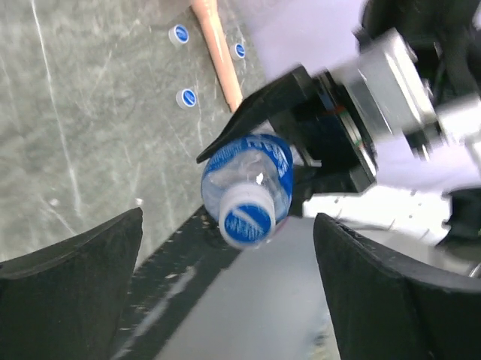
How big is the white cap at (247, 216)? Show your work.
Actual size ≈ 3.4 cm
Edge pixels: (247, 183), (247, 247)
Size in the image = 247 − 183 = 64 px
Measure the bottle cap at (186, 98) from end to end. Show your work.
Actual size ≈ 3.1 cm
Edge pixels: (186, 88), (186, 108)
Size in the image = 108 − 88 = 20 px
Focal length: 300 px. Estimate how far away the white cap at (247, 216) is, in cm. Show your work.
Distance = focal length × actual size / size in the image = 300 × 3.4 / 64 = 15.9 cm
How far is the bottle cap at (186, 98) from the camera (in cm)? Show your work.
Distance = focal length × actual size / size in the image = 300 × 3.1 / 20 = 46.5 cm
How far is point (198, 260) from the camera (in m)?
0.480
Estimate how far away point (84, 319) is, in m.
0.094
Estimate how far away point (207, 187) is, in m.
0.201
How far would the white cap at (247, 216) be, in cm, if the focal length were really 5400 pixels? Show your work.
Distance = focal length × actual size / size in the image = 5400 × 3.4 / 64 = 286.9 cm
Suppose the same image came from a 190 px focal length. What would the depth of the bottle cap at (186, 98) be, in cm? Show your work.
Distance = focal length × actual size / size in the image = 190 × 3.1 / 20 = 29.4 cm
